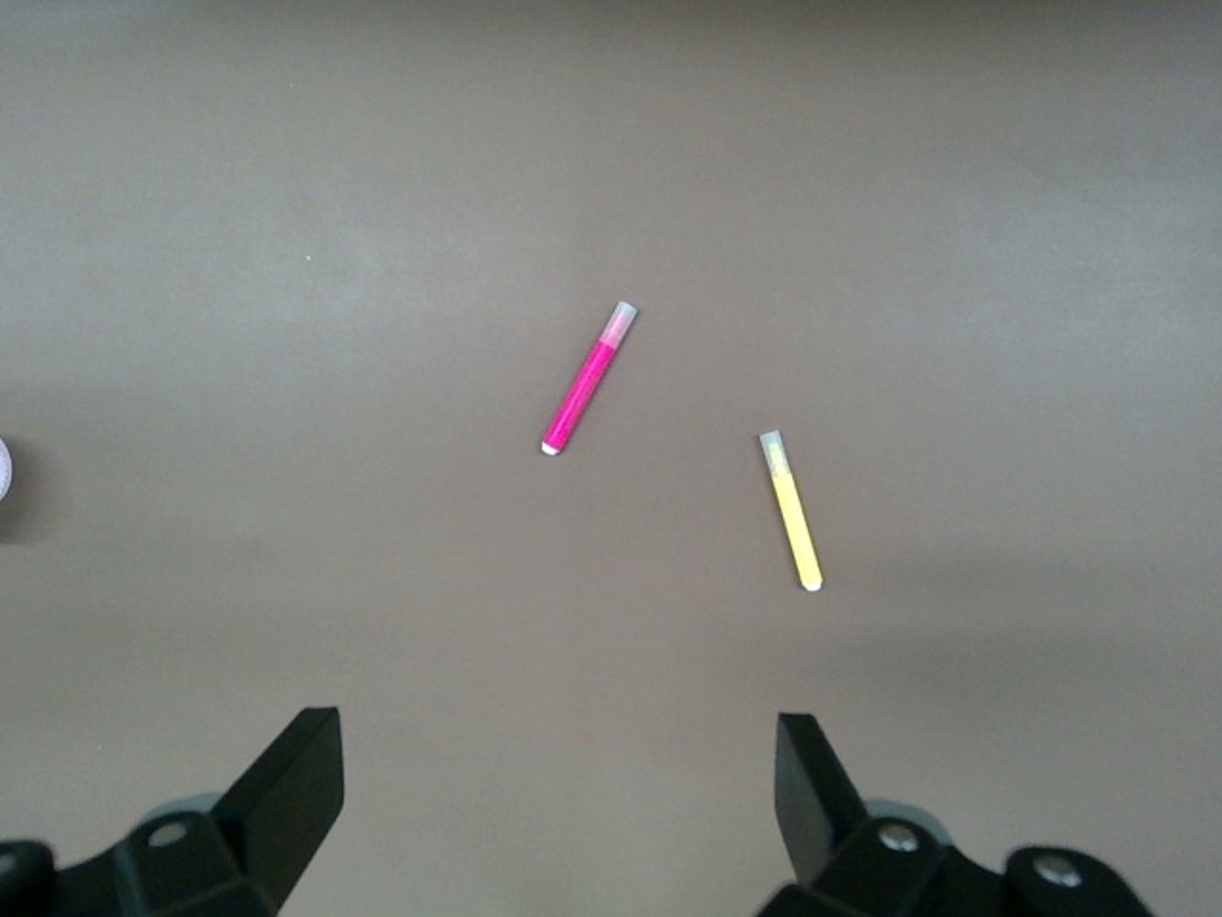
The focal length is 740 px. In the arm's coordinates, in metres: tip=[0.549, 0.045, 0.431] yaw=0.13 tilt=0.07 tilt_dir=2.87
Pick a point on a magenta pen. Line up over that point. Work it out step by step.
Magenta pen: at (600, 358)
Going straight down, the gripper lands at: (633, 487)
Error right in the picture: about -0.025 m
Error up in the picture: about 0.104 m
Picture right, in the arm's axes = (cos(yaw), sin(yaw)) = (cos(0.13), sin(0.13)) = (0.992, 0.130)
Picture up, in the arm's axes = (-sin(yaw), cos(yaw)) = (-0.130, 0.992)
Move = error right * picture right + error up * picture up = -0.025 * (0.992, 0.130) + 0.104 * (-0.130, 0.992) = (-0.038, 0.100) m
Target = tip + move = (0.549, 0.045) + (-0.038, 0.100) = (0.511, 0.145) m
Length of the move = sqrt((-0.038)^2 + 0.100^2) = 0.107 m
Lined up to begin with (within 0.02 m)? 0.107 >= 0.02, so no
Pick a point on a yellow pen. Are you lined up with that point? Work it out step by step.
Yellow pen: at (774, 449)
Going straight down, the gripper lands at: (633, 487)
Error right in the picture: about 0.111 m
Error up in the picture: about 0.030 m
Picture right, in the arm's axes = (cos(yaw), sin(yaw)) = (cos(0.13), sin(0.13)) = (0.992, 0.130)
Picture up, in the arm's axes = (-sin(yaw), cos(yaw)) = (-0.130, 0.992)
Move = error right * picture right + error up * picture up = 0.111 * (0.992, 0.130) + 0.030 * (-0.130, 0.992) = (0.106, 0.044) m
Target = tip + move = (0.549, 0.045) + (0.106, 0.044) = (0.655, 0.089) m
Length of the move = sqrt(0.106^2 + 0.044^2) = 0.115 m
Lined up (within 0.02 m)? 0.115 >= 0.02, so no
